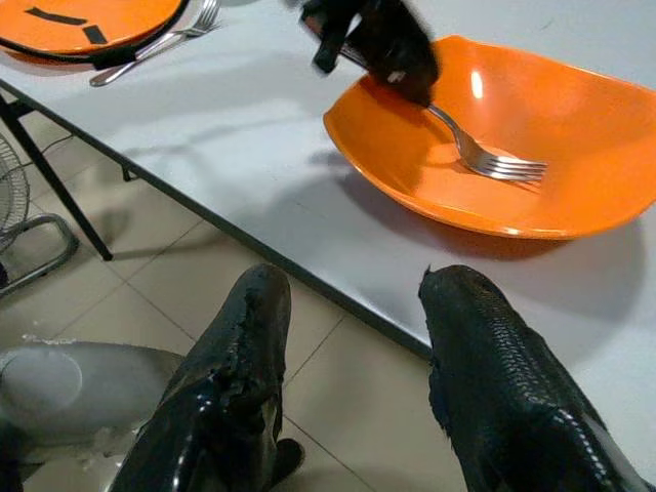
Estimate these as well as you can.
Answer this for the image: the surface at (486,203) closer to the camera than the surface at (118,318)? yes
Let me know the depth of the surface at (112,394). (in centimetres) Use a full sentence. The surface at (112,394) has a depth from the camera of 36.6 centimeters.
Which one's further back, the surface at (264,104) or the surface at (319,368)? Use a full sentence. In this photo, of the surface at (264,104) and the surface at (319,368), the more distant one is the surface at (319,368).
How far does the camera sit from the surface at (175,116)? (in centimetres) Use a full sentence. The distance from the camera to the surface at (175,116) comes out to 36.6 centimeters.
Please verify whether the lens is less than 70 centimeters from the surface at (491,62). yes
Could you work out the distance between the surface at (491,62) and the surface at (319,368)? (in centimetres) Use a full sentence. The surface at (491,62) and the surface at (319,368) sit about 73.6 centimeters from each other.
